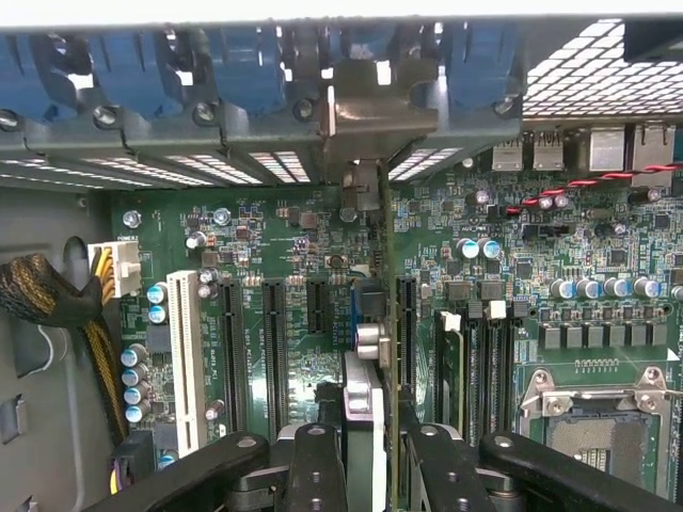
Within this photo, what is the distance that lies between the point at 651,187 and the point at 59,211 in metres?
0.25

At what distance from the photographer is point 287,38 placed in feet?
0.26

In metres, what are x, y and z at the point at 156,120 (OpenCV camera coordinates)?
(-0.037, -0.029, 0.085)

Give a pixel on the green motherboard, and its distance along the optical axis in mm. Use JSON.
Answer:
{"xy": [289, 229], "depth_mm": 197}

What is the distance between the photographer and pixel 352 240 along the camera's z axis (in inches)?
7.78

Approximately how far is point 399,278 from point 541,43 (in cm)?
12.2

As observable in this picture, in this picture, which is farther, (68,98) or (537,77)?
(537,77)

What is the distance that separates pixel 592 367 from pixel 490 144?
0.16 meters

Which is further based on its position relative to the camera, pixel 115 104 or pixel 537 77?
pixel 537 77

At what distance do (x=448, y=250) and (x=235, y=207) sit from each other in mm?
102

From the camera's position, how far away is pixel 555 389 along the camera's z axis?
204 millimetres

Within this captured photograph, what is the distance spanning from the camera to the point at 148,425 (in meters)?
0.20

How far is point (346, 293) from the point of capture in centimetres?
20.0

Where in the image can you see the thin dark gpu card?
(386,319)

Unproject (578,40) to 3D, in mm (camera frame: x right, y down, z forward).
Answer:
(51, -48, 89)

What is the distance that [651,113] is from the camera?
155 mm

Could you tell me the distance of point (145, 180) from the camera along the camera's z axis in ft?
0.51

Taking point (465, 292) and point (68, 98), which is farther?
point (465, 292)

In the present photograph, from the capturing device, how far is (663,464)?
210 millimetres
